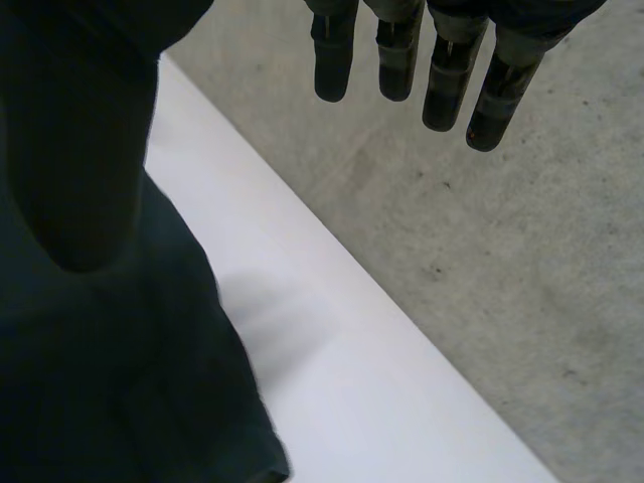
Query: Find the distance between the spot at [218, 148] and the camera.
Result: approximately 55 cm
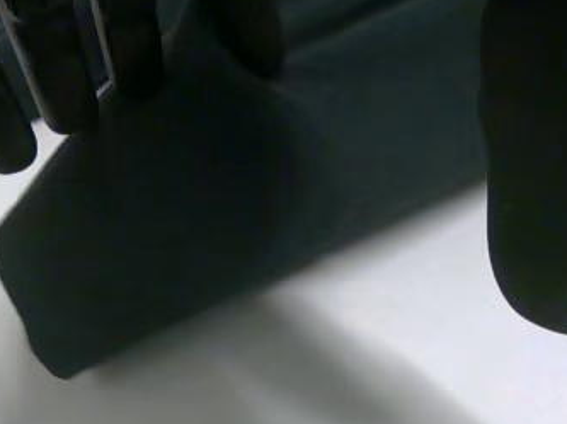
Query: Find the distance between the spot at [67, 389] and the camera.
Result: approximately 18 cm
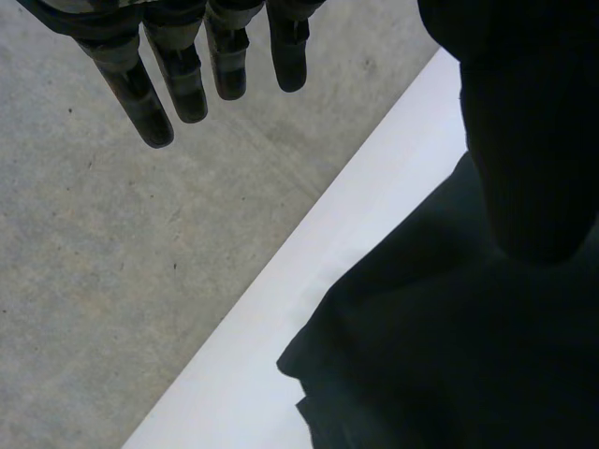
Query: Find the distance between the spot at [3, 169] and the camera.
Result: approximately 42 cm
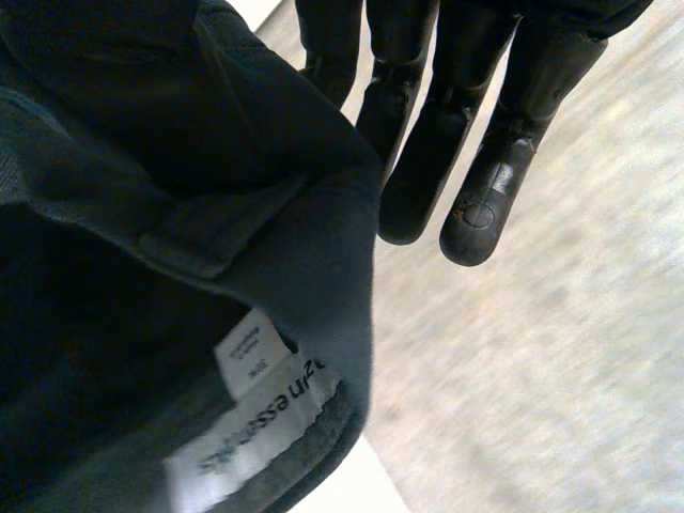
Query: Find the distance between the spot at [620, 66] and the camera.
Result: approximately 59 cm
